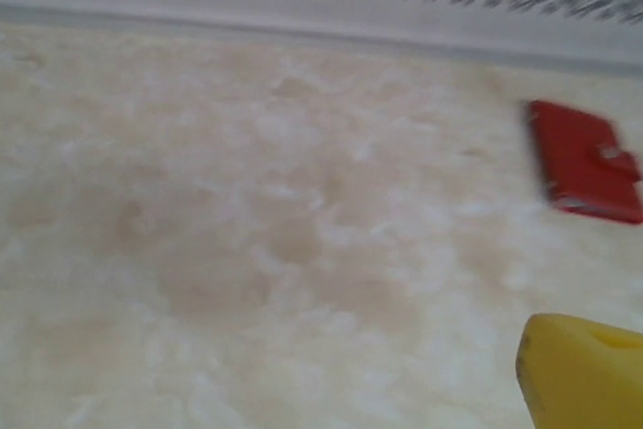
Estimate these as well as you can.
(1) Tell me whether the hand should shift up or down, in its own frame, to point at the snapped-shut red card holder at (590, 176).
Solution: Down
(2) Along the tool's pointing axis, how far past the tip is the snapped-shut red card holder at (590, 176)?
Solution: Roughly 11.5 in
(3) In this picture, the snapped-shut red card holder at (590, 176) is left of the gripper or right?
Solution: Right
